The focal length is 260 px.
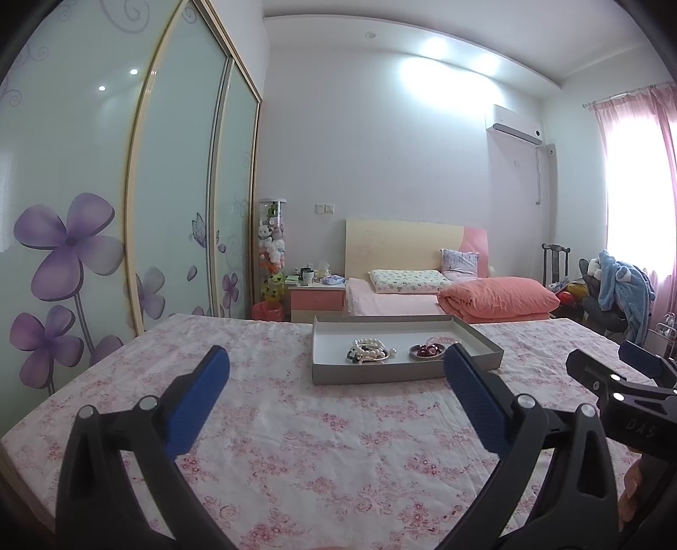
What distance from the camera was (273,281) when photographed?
2206 millimetres

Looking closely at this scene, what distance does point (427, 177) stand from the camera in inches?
91.83

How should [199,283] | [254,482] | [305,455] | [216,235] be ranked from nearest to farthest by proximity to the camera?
[254,482], [305,455], [199,283], [216,235]

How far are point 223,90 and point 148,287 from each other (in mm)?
1363

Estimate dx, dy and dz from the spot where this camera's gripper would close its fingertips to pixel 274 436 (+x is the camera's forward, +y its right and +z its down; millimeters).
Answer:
(110, -70, 142)

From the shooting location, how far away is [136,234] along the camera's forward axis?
0.795 metres

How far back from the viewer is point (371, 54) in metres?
2.060

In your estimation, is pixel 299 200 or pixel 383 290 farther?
pixel 299 200

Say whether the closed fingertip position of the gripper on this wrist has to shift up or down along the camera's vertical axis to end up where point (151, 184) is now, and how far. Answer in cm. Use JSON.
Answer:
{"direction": "up", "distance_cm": 42.7}

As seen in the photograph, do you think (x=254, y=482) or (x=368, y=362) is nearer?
(x=254, y=482)

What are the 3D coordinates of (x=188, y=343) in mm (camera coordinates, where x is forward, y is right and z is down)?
(434, -292, 132)

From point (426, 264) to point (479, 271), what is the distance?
23.41 inches

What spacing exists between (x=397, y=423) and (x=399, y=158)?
247.3cm

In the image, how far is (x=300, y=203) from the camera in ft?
7.684

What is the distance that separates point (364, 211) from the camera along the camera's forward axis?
2.375m

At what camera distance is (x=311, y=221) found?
2.373m

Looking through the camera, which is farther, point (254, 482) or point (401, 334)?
point (401, 334)

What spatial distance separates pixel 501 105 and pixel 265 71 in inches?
108.60

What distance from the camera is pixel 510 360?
15.57 inches

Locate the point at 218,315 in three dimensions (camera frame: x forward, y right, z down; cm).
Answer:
(159.6, -80.0, 26.4)

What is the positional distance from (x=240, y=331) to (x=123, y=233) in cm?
63.4

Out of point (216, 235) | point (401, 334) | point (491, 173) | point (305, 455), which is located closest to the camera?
point (305, 455)

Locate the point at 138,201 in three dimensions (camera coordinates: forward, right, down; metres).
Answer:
(0.784, -0.797, -0.298)

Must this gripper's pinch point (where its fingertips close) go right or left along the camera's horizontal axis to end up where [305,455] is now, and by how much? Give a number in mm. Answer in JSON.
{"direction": "left", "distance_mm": 33}

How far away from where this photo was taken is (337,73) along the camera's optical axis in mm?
2104

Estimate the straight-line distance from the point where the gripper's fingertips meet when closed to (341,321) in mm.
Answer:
422

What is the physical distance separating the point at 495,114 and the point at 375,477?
3184mm
